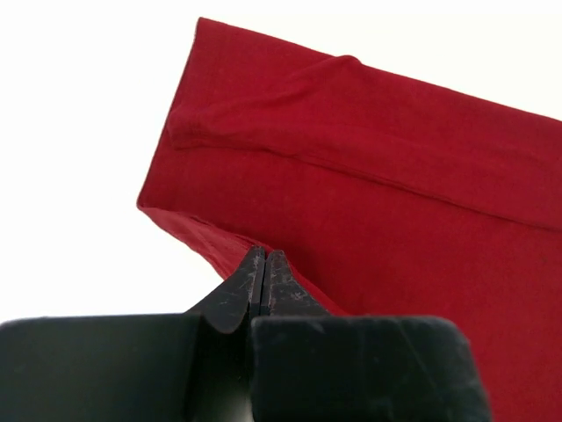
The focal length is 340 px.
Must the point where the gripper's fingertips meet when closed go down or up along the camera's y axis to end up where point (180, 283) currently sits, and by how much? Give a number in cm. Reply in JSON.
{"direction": "down", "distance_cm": 4.1}

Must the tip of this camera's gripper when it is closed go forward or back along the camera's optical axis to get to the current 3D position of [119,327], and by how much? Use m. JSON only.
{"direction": "back", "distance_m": 0.115}

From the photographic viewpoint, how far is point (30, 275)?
0.290 m

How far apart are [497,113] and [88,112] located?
35.7 cm

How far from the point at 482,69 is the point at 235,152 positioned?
23.1 cm

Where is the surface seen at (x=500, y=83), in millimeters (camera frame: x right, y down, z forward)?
(194, -117, 302)

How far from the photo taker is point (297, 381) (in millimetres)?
31

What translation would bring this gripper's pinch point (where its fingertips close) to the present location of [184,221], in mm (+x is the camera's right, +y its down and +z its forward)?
(-74, -11, 128)

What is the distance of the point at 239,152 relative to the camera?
295 millimetres

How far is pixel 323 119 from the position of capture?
0.292 metres

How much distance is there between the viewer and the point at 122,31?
297mm

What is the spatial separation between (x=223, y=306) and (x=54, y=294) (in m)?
0.277

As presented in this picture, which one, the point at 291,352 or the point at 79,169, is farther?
the point at 79,169

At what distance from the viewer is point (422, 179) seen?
29.3 centimetres

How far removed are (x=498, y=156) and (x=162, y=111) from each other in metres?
0.296

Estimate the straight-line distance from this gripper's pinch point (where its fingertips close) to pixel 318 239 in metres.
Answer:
0.148

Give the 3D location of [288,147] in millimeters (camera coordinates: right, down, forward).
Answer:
(4, -58, 290)

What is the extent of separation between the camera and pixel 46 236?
0.954ft

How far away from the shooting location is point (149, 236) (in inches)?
11.52

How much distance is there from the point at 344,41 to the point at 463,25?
0.108 metres

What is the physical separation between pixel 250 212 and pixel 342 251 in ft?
0.280

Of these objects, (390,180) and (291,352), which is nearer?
(291,352)

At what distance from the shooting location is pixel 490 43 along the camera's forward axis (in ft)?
0.995

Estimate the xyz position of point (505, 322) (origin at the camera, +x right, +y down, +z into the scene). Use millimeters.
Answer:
(193, 92, 296)

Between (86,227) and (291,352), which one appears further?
(86,227)
